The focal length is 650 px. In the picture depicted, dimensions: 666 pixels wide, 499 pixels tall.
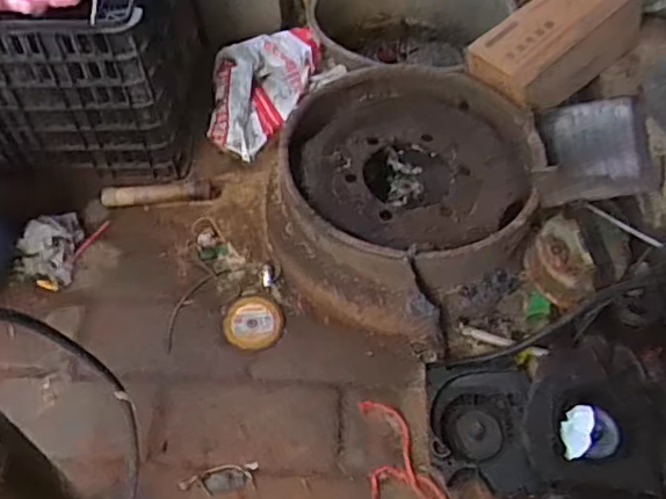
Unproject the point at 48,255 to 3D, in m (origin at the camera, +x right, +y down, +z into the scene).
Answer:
(-0.459, 0.010, 1.050)

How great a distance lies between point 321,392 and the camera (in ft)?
3.015

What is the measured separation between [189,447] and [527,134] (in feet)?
2.267

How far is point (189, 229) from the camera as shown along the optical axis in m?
1.104

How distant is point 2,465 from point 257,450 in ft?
1.267

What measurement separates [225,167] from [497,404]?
641mm

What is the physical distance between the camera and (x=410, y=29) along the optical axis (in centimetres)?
147.4

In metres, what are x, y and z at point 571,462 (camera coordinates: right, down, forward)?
(0.286, 0.255, 0.780)

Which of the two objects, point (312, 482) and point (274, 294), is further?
point (274, 294)

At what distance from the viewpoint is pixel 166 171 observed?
45.68 inches

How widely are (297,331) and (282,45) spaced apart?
2.097 ft

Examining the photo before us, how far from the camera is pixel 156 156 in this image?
1.138 m

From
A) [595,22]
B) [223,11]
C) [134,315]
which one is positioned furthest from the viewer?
[223,11]

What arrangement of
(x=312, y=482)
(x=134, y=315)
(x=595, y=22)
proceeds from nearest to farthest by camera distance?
1. (x=312, y=482)
2. (x=134, y=315)
3. (x=595, y=22)

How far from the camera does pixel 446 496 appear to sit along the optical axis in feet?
2.682

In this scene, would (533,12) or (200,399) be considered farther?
(533,12)

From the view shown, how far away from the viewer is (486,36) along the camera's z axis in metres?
1.132

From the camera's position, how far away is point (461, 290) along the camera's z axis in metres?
0.931

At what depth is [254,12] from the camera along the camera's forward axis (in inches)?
53.13

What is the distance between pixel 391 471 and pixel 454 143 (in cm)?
55.2

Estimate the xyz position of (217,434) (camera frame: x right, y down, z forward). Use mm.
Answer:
(-156, 250, 878)

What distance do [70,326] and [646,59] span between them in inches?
43.62

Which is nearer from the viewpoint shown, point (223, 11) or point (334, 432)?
point (334, 432)
